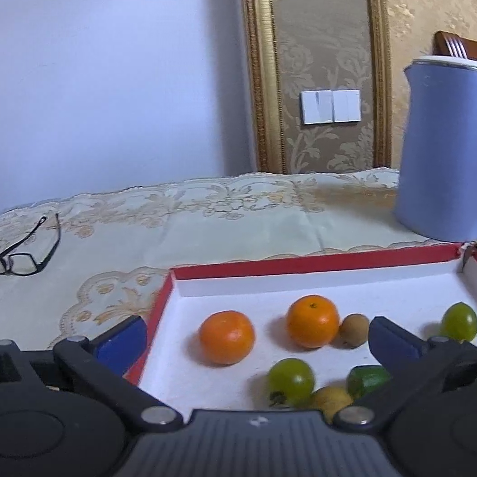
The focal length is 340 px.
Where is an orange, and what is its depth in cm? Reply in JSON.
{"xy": [226, 333], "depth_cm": 24.2}
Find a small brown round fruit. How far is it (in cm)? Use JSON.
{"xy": [354, 327], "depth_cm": 24.8}
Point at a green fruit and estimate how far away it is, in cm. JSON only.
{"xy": [291, 378], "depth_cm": 20.1}
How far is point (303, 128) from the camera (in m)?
0.858
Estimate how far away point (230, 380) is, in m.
0.239
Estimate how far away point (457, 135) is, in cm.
33.2
